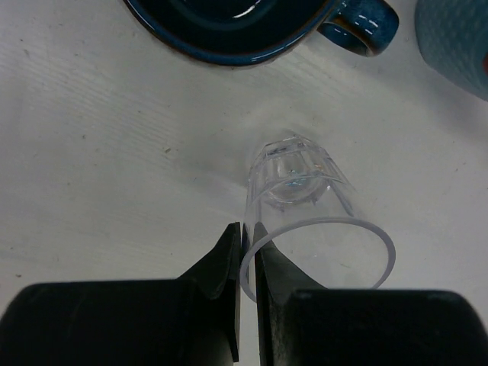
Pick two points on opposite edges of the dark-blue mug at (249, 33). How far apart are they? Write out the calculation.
Physical size ≈ 8.0 cm
Edges: (152, 33), (395, 33)
Size in pixels = 395 - 152 = 243 px
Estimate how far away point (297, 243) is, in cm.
20.5
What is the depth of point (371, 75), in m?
0.160
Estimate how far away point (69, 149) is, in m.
0.157
